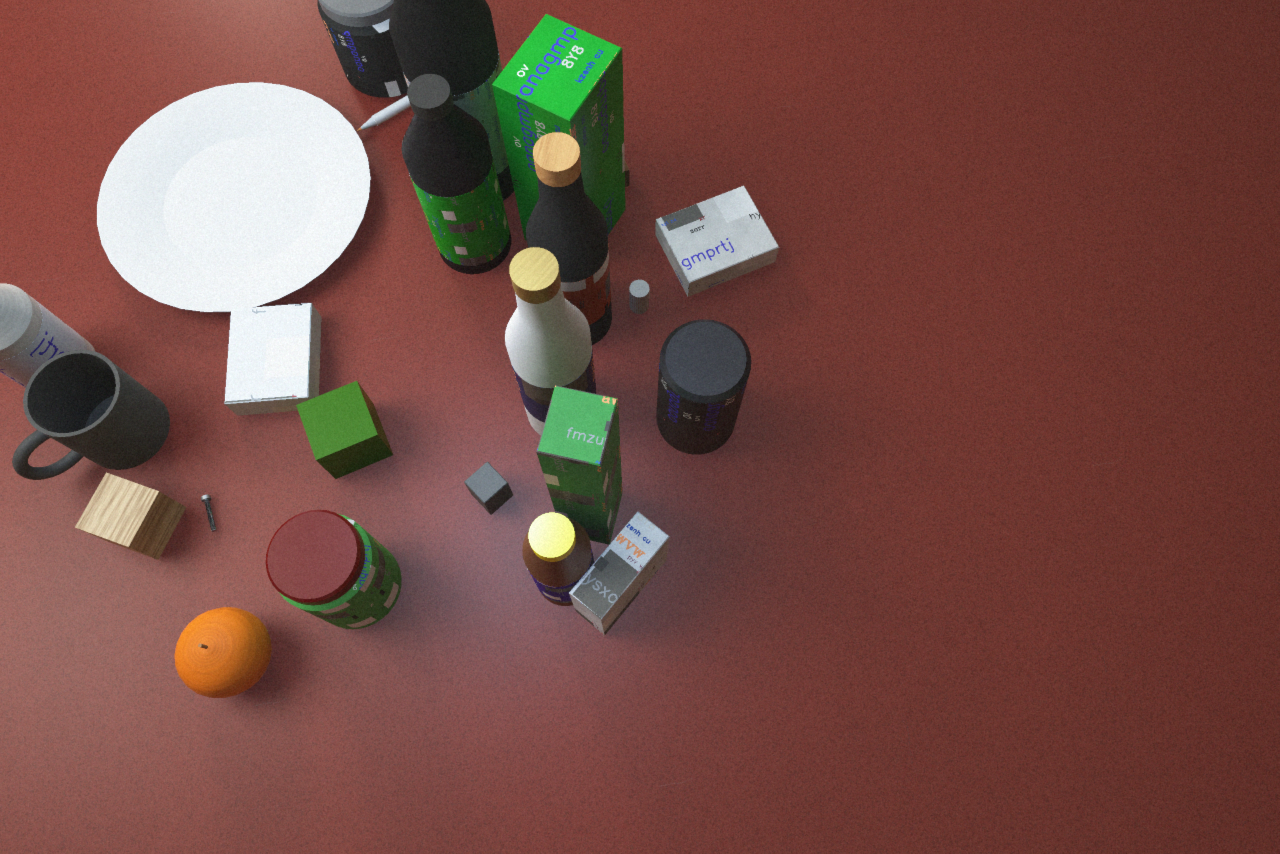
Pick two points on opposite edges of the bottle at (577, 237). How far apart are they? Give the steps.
Physical size ~ 5.7 cm
Endpoints: (527, 241), (607, 236)
Size in pixels = sqrt((607 - 527)**2 + (241 - 236)**2) = 80 px
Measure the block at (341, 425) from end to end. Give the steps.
Physical size ~ 6.5 cm
Endpoints: (328, 392), (359, 468)
Size in pixels = sqrt((359 - 328)**2 + (468 - 392)**2) = 82 px
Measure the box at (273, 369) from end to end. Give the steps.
Physical size ~ 9.1 cm
Endpoints: (273, 306), (273, 412)
Size in pixels = 412 - 306 = 106 px
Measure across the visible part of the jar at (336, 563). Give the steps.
Physical size ~ 6.8 cm
Endpoints: (312, 613), (357, 523)
Size in pixels = sqrt((357 - 312)**2 + (613 - 523)**2) = 101 px
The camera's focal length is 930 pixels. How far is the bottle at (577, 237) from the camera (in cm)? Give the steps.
Depth = focal length * physical size / size in pixels = 930 * 5.7 / 80 = 66.3 cm
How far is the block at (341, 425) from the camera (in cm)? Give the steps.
Depth = focal length * physical size / size in pixels = 930 * 6.5 / 82 = 73.7 cm
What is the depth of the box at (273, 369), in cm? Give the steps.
Depth = focal length * physical size / size in pixels = 930 * 9.1 / 106 = 79.8 cm
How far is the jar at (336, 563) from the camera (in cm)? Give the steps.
Depth = focal length * physical size / size in pixels = 930 * 6.8 / 101 = 62.6 cm
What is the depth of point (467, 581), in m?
0.727
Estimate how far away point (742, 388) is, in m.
0.662
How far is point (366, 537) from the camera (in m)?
0.644
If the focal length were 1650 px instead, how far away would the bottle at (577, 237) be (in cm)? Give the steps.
Depth = focal length * physical size / size in pixels = 1650 * 5.7 / 80 = 117.6 cm
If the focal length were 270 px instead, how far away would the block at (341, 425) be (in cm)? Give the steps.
Depth = focal length * physical size / size in pixels = 270 * 6.5 / 82 = 21.4 cm
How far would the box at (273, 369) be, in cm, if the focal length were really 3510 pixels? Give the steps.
Depth = focal length * physical size / size in pixels = 3510 * 9.1 / 106 = 301.3 cm
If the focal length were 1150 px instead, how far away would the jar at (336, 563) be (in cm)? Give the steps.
Depth = focal length * physical size / size in pixels = 1150 * 6.8 / 101 = 77.4 cm
